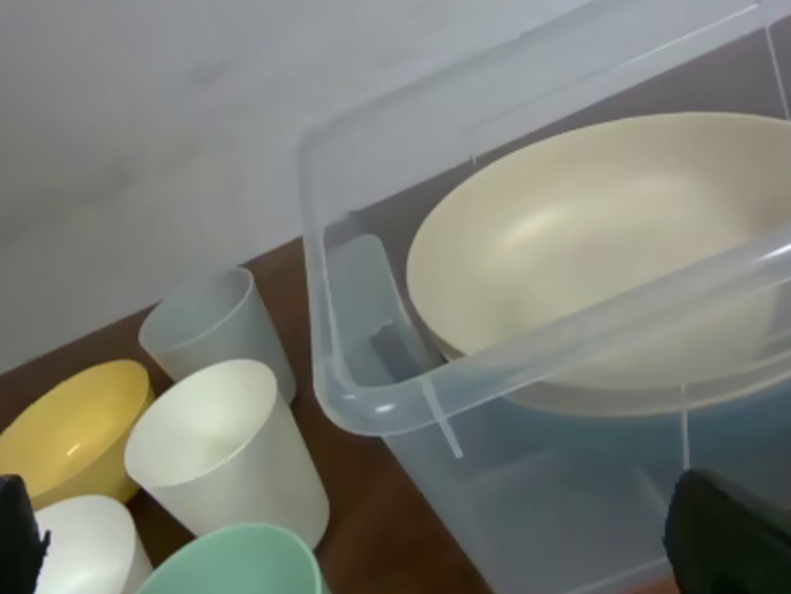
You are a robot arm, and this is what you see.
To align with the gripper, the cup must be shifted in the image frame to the right.
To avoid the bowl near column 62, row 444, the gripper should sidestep right.
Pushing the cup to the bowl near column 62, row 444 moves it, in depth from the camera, farther
